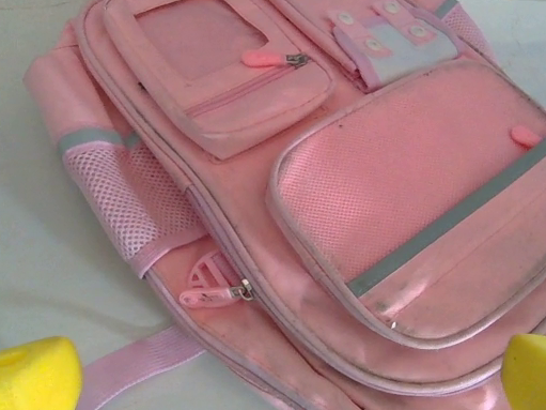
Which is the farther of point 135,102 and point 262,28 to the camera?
point 262,28

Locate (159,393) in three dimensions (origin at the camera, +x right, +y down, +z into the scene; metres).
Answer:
(-0.069, 0.115, 0.259)

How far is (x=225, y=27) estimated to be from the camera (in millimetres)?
302

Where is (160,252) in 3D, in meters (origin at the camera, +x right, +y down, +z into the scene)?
(-0.063, 0.027, 0.240)

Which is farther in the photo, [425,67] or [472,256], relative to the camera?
[425,67]

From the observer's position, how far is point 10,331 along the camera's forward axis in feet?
0.84

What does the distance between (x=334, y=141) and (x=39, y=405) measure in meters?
0.21

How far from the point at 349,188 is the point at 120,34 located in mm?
181

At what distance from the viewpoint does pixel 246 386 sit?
272 millimetres

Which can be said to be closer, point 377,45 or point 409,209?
point 409,209

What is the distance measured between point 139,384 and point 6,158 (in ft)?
0.60

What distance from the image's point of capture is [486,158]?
27.5 cm

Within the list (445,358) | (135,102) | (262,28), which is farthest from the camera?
(262,28)

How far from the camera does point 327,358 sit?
21.8cm

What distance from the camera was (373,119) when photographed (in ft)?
0.88

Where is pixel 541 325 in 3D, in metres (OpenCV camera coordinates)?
(0.155, 0.070, 0.238)

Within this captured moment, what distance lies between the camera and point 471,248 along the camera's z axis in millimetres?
237

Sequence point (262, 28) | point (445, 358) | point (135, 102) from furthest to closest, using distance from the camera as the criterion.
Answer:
point (262, 28) > point (135, 102) > point (445, 358)

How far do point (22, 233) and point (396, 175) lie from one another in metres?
0.25

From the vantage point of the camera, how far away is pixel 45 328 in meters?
0.26

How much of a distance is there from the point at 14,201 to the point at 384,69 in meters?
0.27

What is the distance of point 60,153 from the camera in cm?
24.7

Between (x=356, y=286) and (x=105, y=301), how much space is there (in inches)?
6.45
